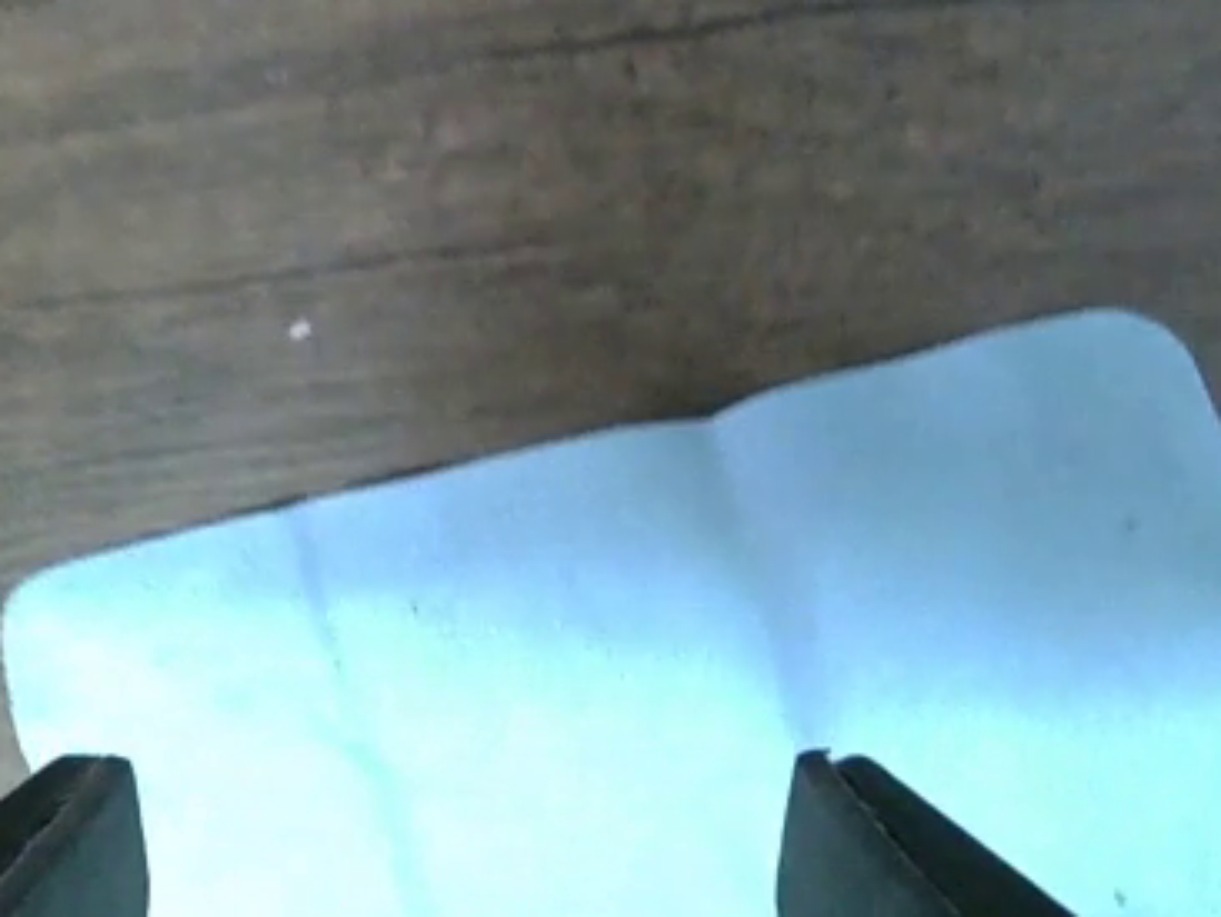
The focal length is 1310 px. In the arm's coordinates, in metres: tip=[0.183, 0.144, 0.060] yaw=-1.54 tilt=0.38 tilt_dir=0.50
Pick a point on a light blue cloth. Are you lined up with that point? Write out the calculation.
Light blue cloth: pixel (465, 725)
Where the gripper would land: (543, 626)
Error right in the picture ≈ -0.008 m
Error up in the picture ≈ -0.012 m
Picture right, in the arm's axes = (cos(yaw), sin(yaw)) = (cos(-1.54), sin(-1.54)) = (0.031, -1.000)
Picture up, in the arm's axes = (-sin(yaw), cos(yaw)) = (1.000, 0.031)
Move = error right · picture right + error up · picture up = -0.008 · (0.031, -1.000) + (-0.012) · (1.000, 0.031) = (-0.012, 0.008) m
Goal = tip + move = (0.183, 0.144) + (-0.012, 0.008) = (0.171, 0.152) m
Distance to move = √((-0.012)² + 0.008²) = 0.014 m
Lined up (within 0.02 m)? 0.014 < 0.02, so yes
